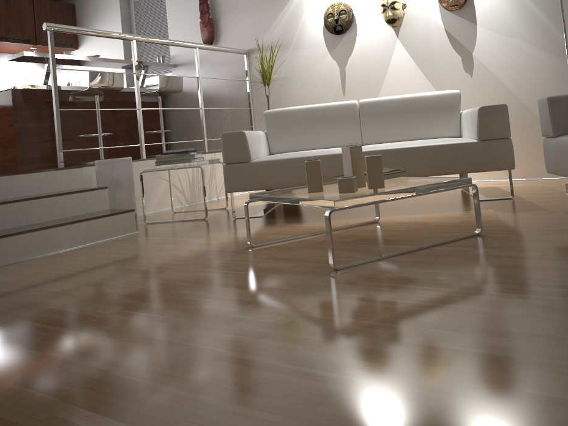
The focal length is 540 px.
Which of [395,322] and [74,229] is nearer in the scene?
[395,322]

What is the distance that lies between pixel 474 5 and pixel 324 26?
1407 millimetres

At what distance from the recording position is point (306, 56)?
16.8 ft

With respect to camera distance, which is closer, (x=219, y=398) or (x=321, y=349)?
(x=219, y=398)

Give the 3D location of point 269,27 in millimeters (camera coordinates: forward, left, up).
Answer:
(5318, 154, 1907)

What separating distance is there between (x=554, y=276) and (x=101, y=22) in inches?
262

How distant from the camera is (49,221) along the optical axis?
318cm

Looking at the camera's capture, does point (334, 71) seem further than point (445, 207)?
Yes

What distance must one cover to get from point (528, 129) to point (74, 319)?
3.63 meters

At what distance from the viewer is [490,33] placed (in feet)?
13.6

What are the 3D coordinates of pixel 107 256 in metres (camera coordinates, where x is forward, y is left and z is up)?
(2.73, 0.88, -0.21)

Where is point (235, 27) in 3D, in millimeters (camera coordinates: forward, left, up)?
(5563, 528, 1996)

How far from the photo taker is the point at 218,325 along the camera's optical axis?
1.53 meters

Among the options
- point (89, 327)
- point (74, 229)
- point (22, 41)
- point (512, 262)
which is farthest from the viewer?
point (22, 41)

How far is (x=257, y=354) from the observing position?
1306 mm

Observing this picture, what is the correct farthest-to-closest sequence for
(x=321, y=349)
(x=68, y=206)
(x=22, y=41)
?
(x=22, y=41) > (x=68, y=206) > (x=321, y=349)

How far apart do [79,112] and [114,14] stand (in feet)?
6.73

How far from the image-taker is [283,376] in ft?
3.87

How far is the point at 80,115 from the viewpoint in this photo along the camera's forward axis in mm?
5332

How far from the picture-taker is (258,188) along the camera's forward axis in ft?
11.3

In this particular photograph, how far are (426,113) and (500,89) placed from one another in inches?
33.6

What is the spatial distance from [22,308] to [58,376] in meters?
0.72

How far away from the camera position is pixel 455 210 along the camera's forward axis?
10.1 feet
